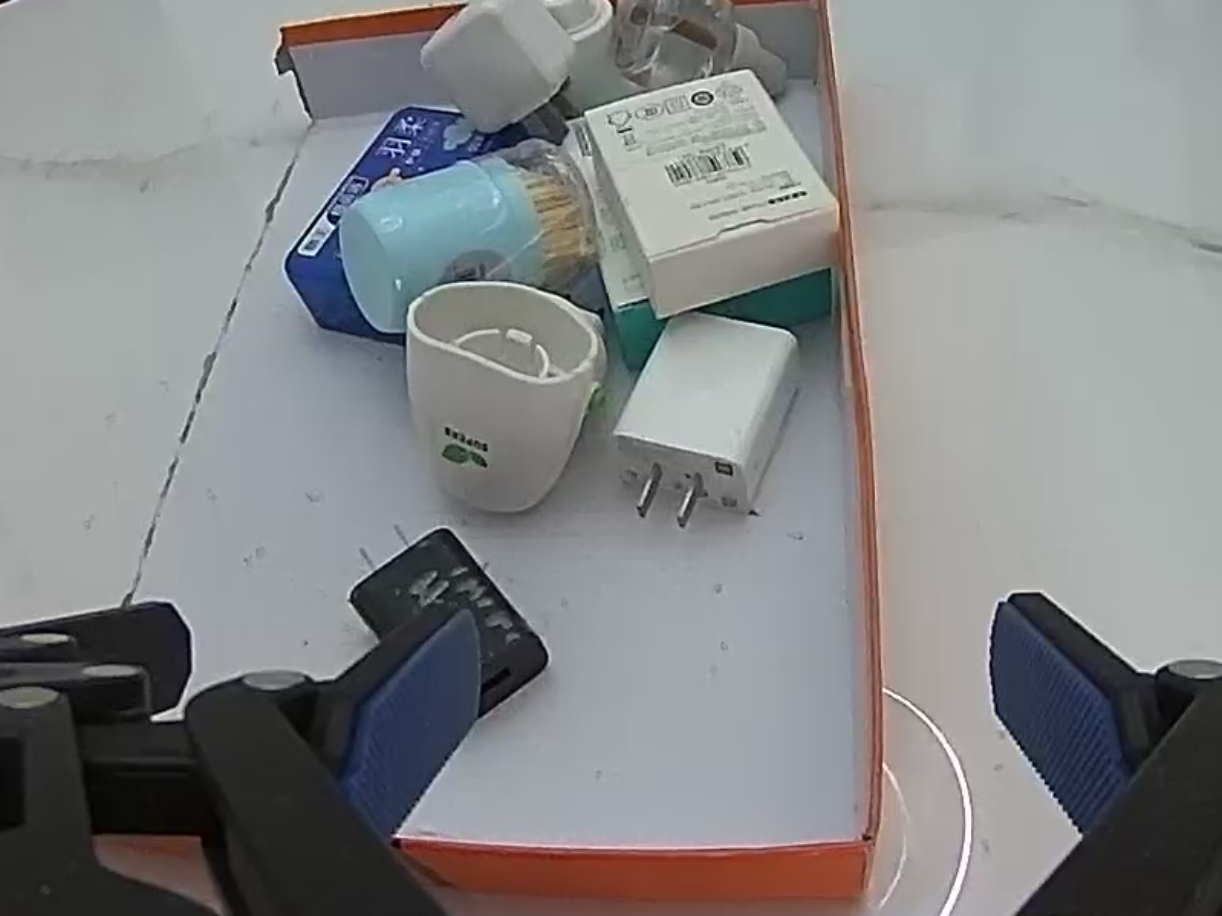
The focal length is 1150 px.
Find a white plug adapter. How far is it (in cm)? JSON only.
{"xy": [713, 416], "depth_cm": 31.5}
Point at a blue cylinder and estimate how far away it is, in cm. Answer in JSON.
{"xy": [438, 239], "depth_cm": 31.4}
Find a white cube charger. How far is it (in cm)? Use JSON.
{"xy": [499, 55], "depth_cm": 36.9}
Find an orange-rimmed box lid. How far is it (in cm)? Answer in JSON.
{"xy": [858, 439], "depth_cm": 29.1}
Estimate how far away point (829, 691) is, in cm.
28.6
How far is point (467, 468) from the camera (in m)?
0.31
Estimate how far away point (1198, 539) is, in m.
0.31
